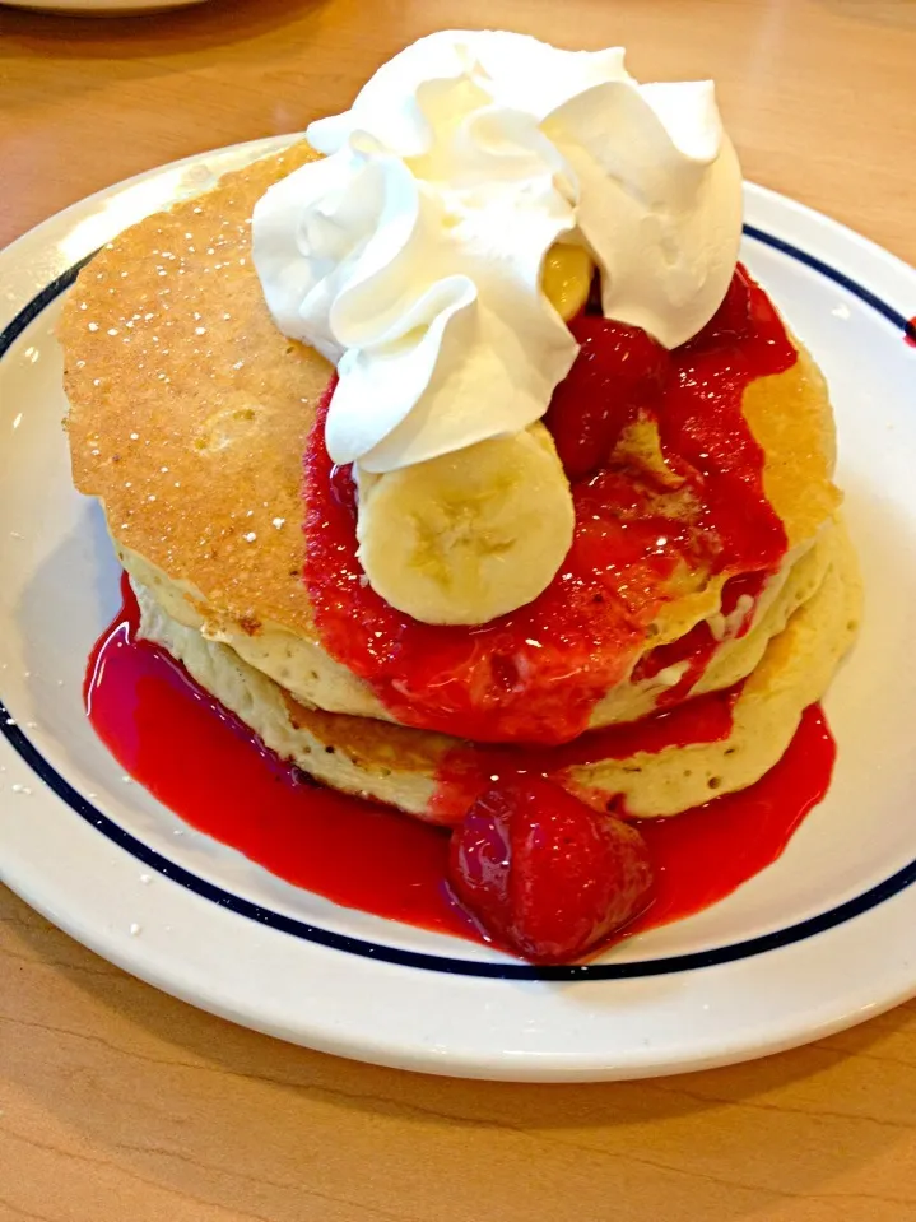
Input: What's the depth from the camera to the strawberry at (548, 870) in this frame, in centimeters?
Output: 27.0 centimeters.
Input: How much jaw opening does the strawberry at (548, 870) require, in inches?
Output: 1.3 inches.
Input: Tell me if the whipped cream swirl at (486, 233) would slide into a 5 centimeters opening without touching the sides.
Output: Nope.
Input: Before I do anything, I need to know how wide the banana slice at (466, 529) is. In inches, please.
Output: 1.3 inches.
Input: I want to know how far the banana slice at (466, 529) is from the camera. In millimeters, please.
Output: 268 millimeters.
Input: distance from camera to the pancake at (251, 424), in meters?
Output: 0.298 meters.
